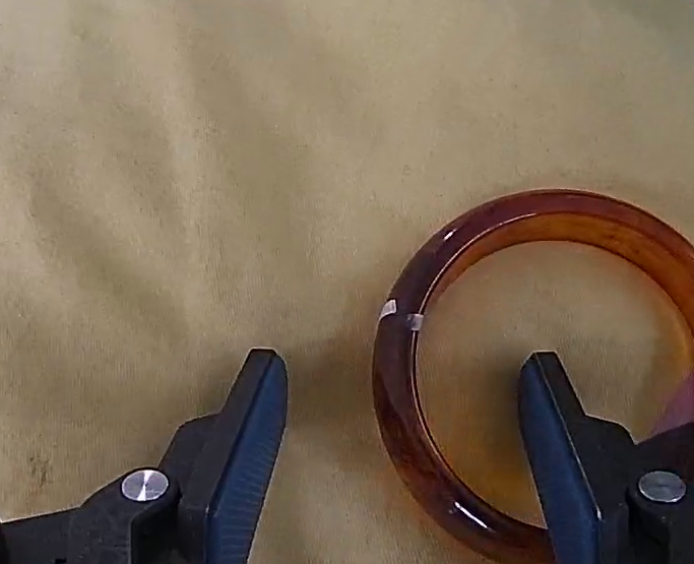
Tell me how far into the scene the spot at (620, 369) sits, measured from the camera.
(A) 48 millimetres (B) 115 millimetres (C) 74 millimetres (D) 176 millimetres
Answer: (B) 115 millimetres
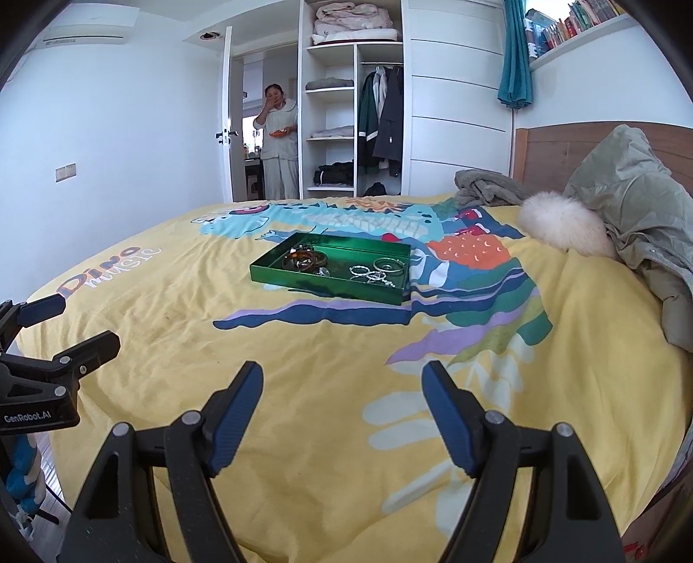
Tell me how far into the scene the spot at (519, 235) sits, measured from the camera.
(A) 122 millimetres (B) 251 millimetres (C) 59 millimetres (D) 514 millimetres
Answer: (D) 514 millimetres
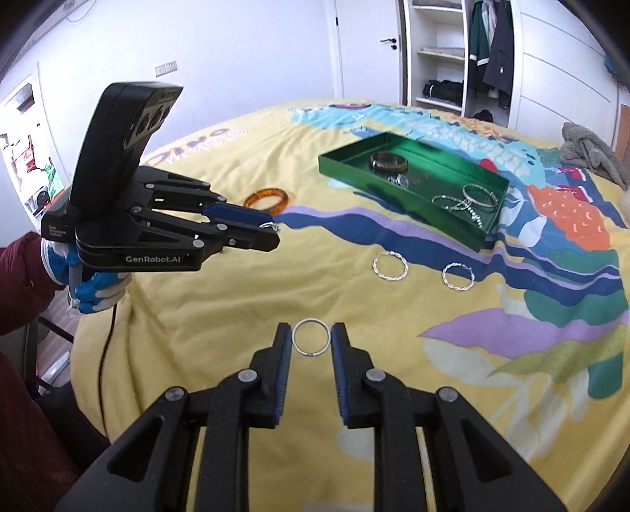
Tell me how far into the scene the spot at (188, 289) sits, measured from the camera.
(A) 424 millimetres (B) 102 millimetres (C) 164 millimetres (D) 264 millimetres
Answer: (D) 264 millimetres
